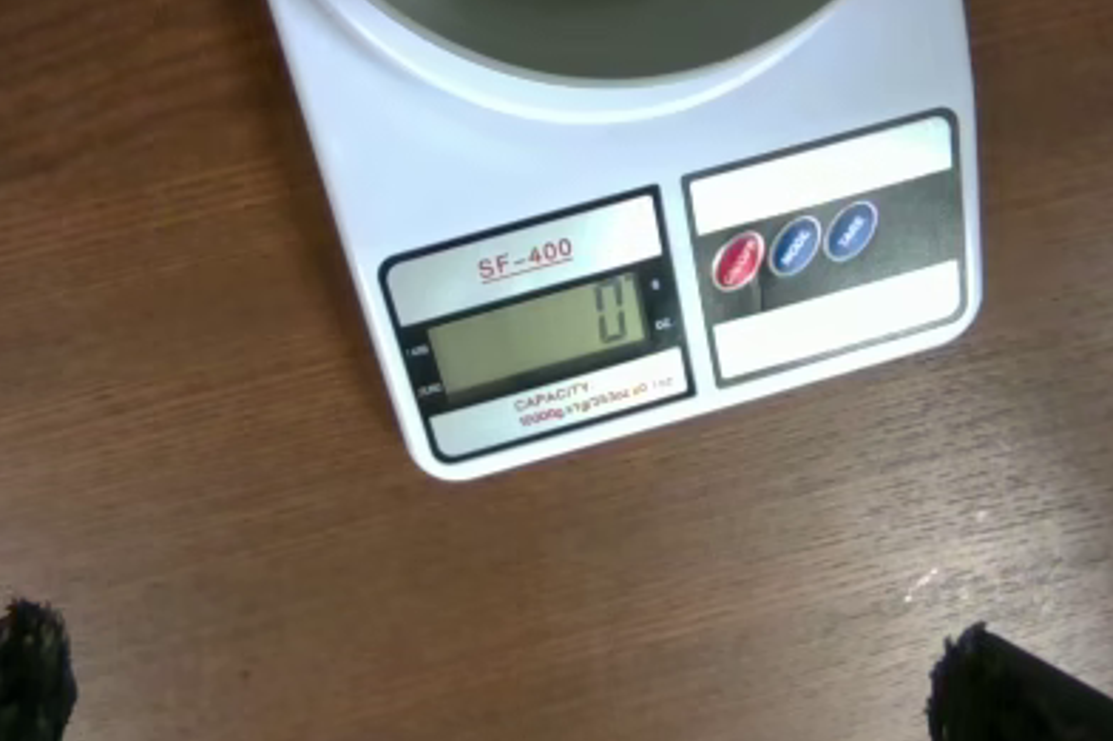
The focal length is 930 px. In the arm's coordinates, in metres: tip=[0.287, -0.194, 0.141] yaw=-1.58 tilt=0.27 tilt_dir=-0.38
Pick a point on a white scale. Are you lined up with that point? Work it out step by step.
White scale: pixel (626, 271)
Spot straight below the gripper: (460, 376)
Gap right in the image ≈ 0.040 m
Gap up in the image ≈ 0.026 m
Image right, in the arm's axes = (cos(yaw), sin(yaw)) = (cos(-1.58), sin(-1.58)) = (-0.009, -1.000)
Image up, in the arm's axes = (-sin(yaw), cos(yaw)) = (1.000, -0.009)
Move = gap right × image right + gap up × image up = 0.040 × (-0.009, -1.000) + 0.026 × (1.000, -0.009) = (0.026, -0.040) m
New position = tip + move = (0.287, -0.194) + (0.026, -0.040) = (0.313, -0.234) m
Distance to move = √(0.026² + (-0.040)²) = 0.048 m
Lined up (within 0.02 m)? 0.048 ≥ 0.02, so no
